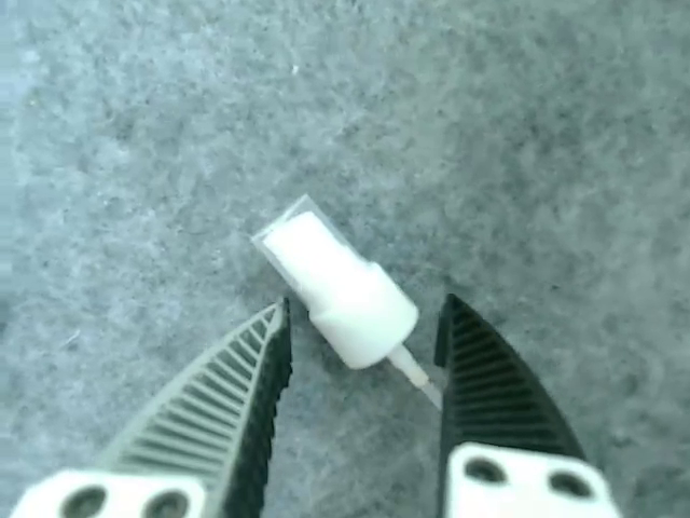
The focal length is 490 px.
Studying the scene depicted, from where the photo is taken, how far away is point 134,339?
13.4 cm

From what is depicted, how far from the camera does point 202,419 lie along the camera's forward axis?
0.293 ft

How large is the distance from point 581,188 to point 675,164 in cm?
2.9

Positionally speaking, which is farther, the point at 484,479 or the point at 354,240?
the point at 354,240

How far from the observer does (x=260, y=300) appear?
0.446ft

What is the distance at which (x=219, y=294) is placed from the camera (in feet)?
0.441

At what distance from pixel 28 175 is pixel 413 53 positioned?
0.343ft

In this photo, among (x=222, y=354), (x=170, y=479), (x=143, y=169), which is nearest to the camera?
(x=170, y=479)

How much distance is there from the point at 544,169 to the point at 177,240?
0.340 ft

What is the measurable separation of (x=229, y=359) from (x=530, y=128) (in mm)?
101

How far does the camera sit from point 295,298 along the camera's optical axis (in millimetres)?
137

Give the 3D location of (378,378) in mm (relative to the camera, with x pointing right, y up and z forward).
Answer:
(10, -34, 143)

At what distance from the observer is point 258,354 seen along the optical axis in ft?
0.357

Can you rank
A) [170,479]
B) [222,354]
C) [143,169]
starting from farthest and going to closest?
[143,169], [222,354], [170,479]

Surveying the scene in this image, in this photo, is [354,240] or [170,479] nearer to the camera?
[170,479]

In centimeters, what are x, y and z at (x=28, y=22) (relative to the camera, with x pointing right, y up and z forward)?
(-7.8, 5.9, 11.9)

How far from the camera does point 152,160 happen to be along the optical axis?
127mm

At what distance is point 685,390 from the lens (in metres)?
0.152

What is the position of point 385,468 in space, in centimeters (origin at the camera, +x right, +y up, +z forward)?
(1.3, -6.3, 14.8)

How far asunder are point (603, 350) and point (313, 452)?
93 mm

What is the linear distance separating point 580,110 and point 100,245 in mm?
135

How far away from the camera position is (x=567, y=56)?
5.24 inches
